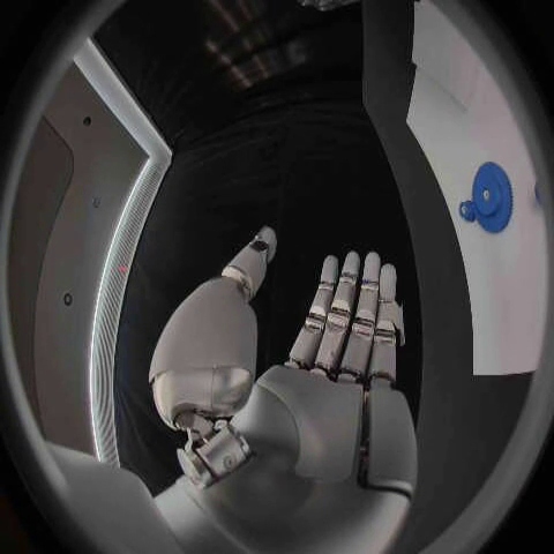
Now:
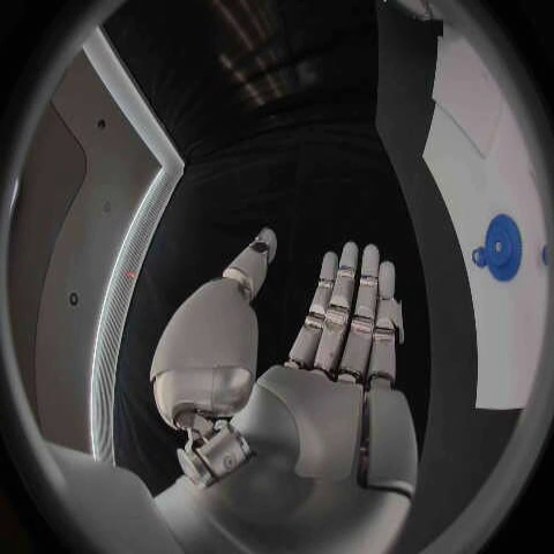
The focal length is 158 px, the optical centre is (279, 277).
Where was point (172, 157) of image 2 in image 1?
[159, 146]
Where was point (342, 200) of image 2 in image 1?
[331, 177]
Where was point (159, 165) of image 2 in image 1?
[147, 156]
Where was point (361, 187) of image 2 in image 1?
[351, 164]
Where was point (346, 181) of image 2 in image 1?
[336, 159]
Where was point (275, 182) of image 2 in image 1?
[263, 163]
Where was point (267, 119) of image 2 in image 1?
[254, 101]
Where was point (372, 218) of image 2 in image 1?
[362, 194]
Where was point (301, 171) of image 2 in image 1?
[290, 151]
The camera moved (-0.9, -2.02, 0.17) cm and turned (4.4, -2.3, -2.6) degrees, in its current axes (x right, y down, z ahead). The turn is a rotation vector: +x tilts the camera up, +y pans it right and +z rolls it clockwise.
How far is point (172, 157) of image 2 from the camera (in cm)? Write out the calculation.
In image 1: (159, 146)
Lens distortion: too large to triangulate
Depth: about 122.7 cm
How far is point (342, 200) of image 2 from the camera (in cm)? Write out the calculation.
In image 1: (331, 177)
Lens distortion: too large to triangulate
Depth: about 67.7 cm
